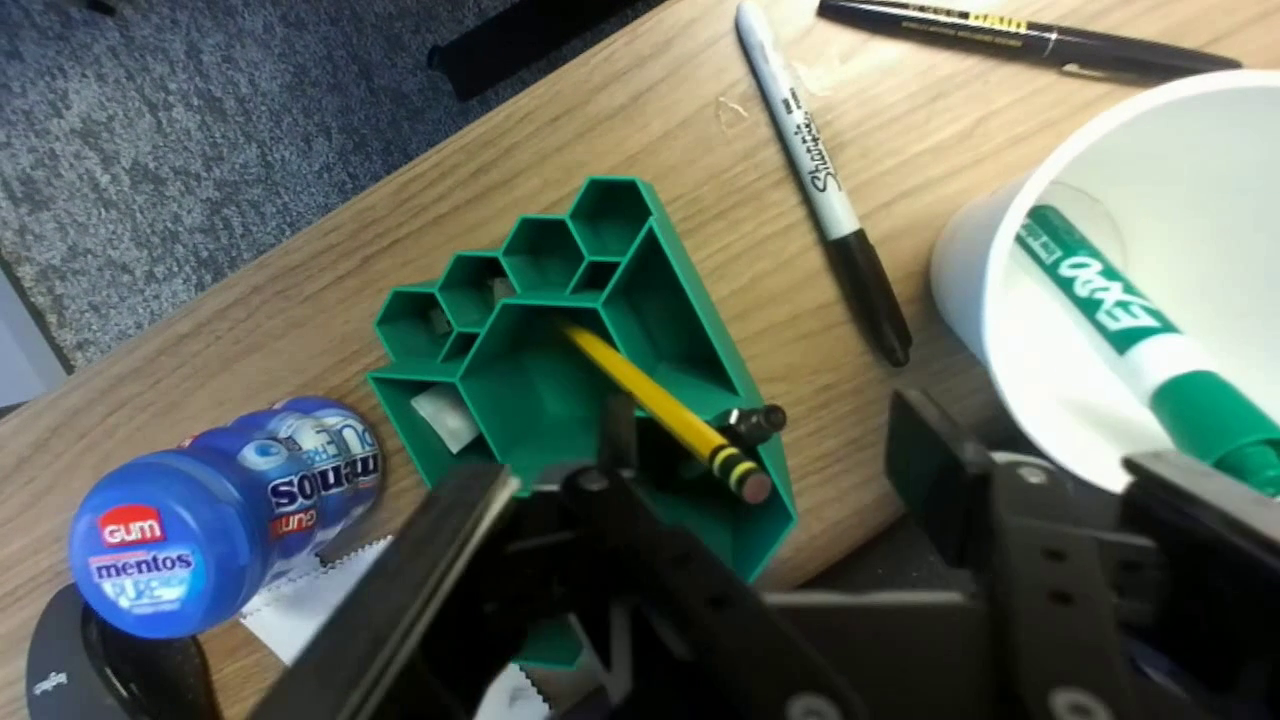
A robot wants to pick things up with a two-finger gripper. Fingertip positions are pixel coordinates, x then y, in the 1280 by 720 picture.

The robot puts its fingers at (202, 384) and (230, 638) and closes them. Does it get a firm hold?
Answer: Yes

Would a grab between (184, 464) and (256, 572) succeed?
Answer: No

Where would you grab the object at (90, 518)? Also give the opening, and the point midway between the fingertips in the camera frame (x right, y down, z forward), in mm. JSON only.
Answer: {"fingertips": [[156, 415], [282, 618]], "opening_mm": 76, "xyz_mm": [-134, 50, 236]}

